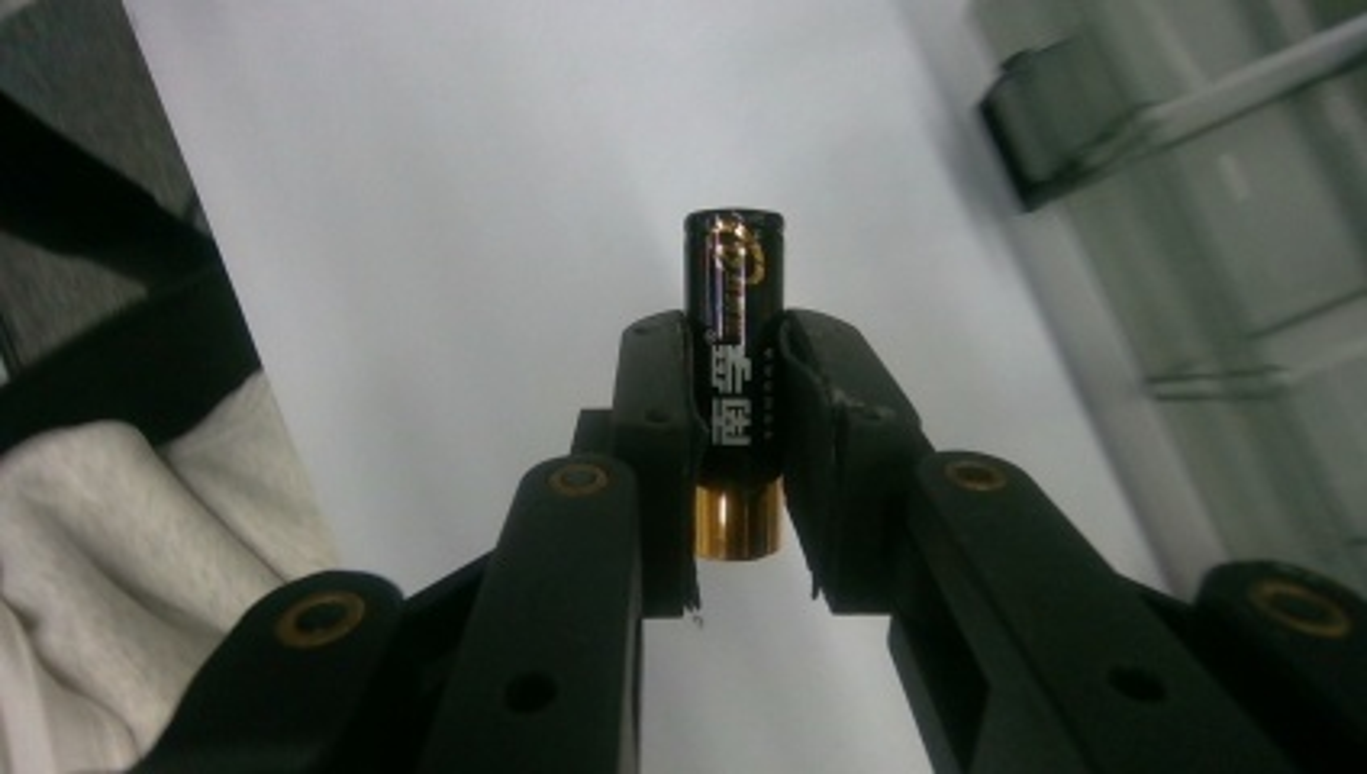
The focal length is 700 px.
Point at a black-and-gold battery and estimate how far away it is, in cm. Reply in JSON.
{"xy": [733, 237], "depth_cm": 9.6}
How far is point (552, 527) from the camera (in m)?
0.066
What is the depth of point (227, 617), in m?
0.242
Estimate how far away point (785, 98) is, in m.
0.163
